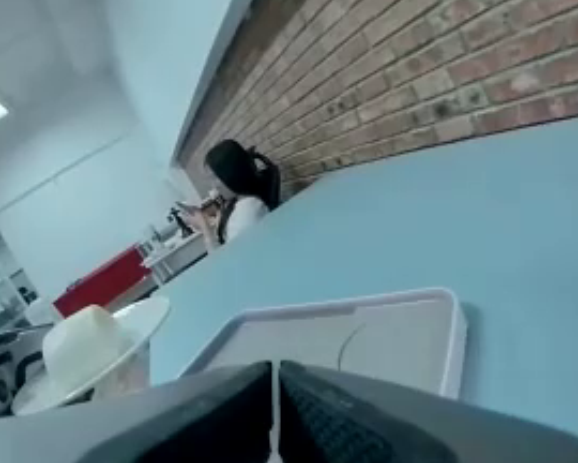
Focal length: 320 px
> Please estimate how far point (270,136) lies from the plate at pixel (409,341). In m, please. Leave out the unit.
1.335
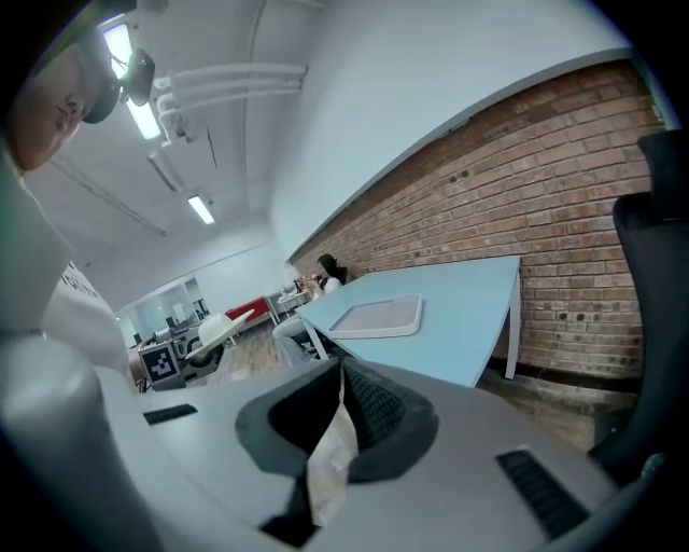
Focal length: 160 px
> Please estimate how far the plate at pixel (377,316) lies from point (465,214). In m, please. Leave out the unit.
0.698
